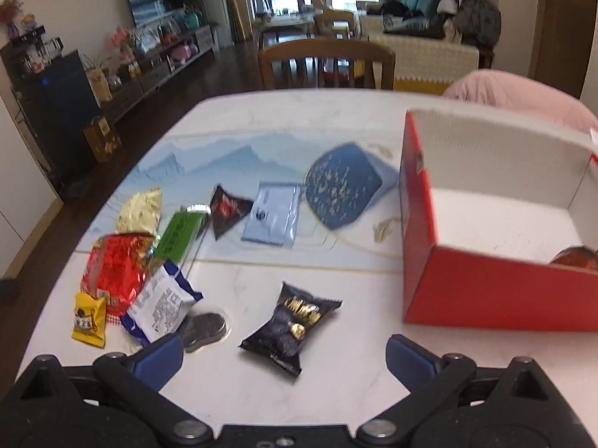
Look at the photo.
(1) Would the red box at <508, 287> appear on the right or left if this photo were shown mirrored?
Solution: left
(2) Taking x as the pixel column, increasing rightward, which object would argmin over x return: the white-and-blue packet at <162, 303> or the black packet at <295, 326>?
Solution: the white-and-blue packet
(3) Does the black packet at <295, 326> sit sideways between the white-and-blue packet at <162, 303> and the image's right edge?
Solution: yes
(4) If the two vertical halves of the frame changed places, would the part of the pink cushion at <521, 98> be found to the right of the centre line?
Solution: no
